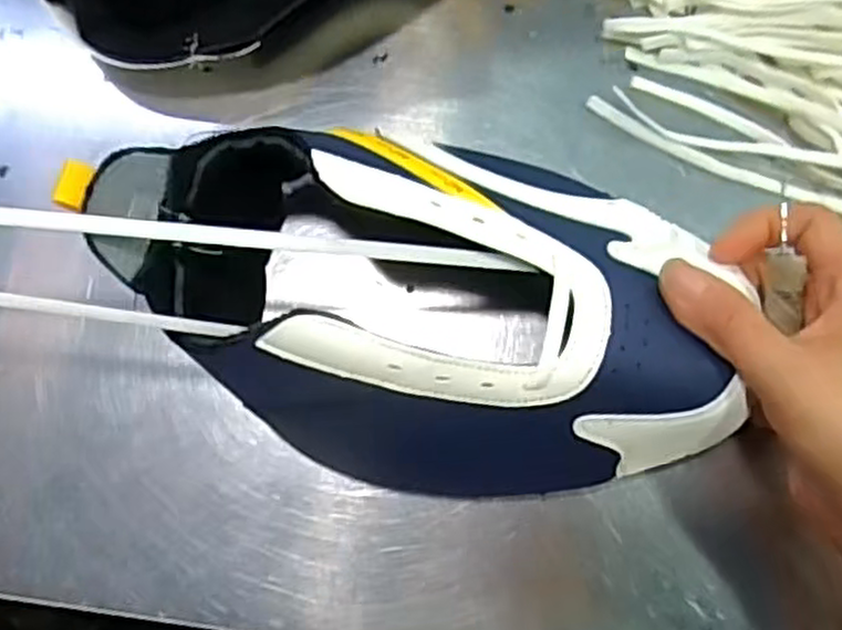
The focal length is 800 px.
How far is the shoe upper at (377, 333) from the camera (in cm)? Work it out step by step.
Edge pixels: (80, 197), (757, 299)
Real size ≈ 26.2 cm
Size in pixels = √((757 − 80)² + (299 − 197)²) = 685 px
Distance = focal length × real size / size in pixels = 800 × 26.2 / 685 = 30.6 cm
